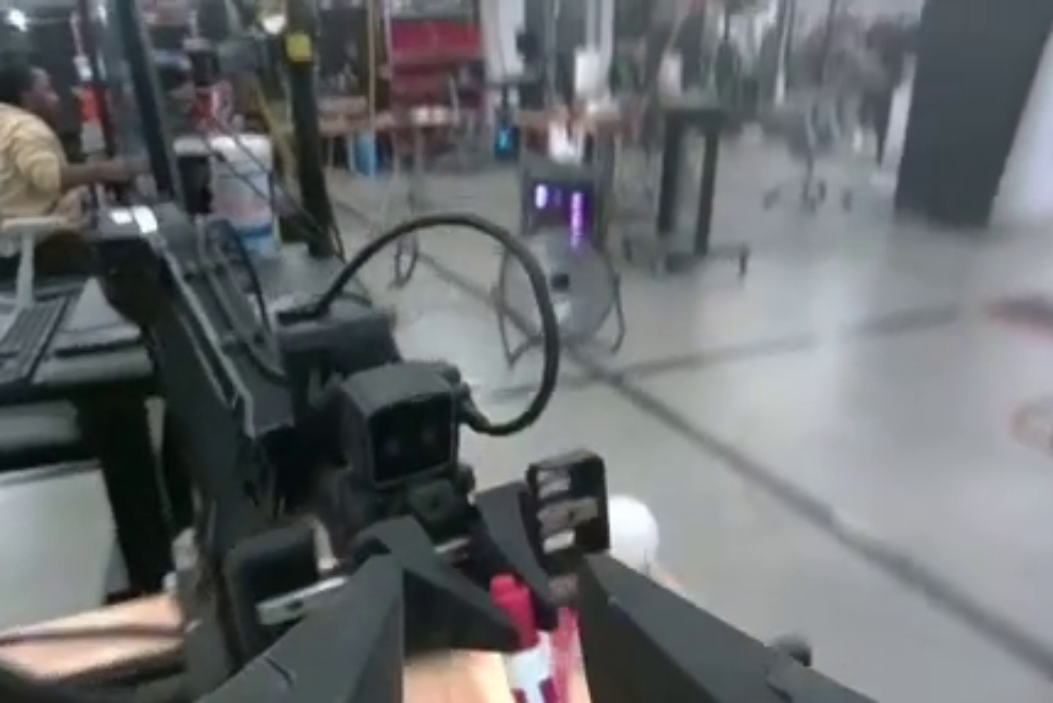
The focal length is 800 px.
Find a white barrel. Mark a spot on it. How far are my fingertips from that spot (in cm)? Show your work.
Where the fingertips would meet: pixel (490, 579), depth ≈ 10.9 cm
White barrel: pixel (241, 162), depth ≈ 137.5 cm
Forward = object depth - fingertip depth = 137.5 - 10.9 = 126.6 cm
Right of the fingertips ≈ -31.0 cm
Down from the fingertips ≈ -50.7 cm
Total distance = sqrt(forward^2 + right^2 + down^2) = sqrt(126.6^2 + (-31.0)^2 + (-50.7)^2) = 139.9 cm
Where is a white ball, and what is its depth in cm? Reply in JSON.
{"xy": [637, 535], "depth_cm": 63.2}
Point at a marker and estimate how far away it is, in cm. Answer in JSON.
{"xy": [527, 665], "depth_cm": 30.9}
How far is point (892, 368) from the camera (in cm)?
342.6
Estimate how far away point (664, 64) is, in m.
4.640
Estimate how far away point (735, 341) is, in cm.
379.0
